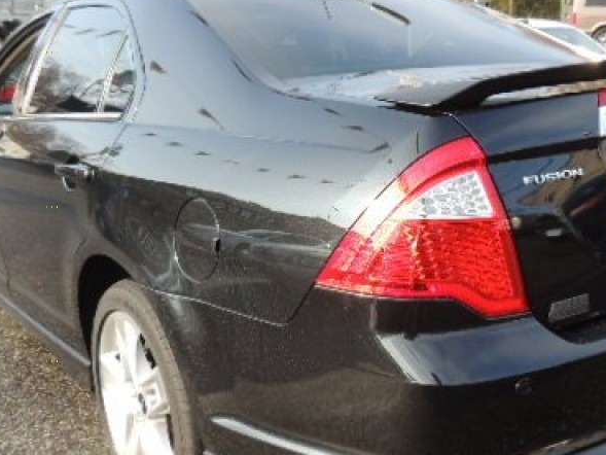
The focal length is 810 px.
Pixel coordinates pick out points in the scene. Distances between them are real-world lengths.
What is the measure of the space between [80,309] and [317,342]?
1.28m

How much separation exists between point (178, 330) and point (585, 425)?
103 centimetres

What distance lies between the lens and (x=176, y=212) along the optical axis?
7.00 ft

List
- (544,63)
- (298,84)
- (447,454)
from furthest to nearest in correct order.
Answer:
(544,63) → (298,84) → (447,454)

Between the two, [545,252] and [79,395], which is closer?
[545,252]

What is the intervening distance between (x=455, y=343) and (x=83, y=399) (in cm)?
212

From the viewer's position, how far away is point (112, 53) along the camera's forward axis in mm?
2770

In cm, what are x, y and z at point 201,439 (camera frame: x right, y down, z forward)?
(-26, 55, 211)

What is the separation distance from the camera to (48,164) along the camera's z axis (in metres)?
2.86

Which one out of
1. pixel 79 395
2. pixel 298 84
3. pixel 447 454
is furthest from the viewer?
pixel 79 395

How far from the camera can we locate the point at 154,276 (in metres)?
2.21

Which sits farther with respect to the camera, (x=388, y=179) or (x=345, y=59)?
(x=345, y=59)

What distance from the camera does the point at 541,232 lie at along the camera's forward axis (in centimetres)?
170

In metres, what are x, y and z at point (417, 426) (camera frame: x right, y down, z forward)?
(0.23, 0.41, 1.64)

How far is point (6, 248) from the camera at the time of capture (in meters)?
3.40

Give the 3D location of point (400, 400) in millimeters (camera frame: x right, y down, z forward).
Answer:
(200, 354, 1642)

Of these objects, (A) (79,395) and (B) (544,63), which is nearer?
(B) (544,63)

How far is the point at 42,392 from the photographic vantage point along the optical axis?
340cm

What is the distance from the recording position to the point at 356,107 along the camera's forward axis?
187cm

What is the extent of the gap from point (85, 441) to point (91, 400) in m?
0.35

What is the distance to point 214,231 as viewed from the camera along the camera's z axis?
6.57ft

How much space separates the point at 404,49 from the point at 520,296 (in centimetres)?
111

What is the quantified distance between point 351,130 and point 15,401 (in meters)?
2.17
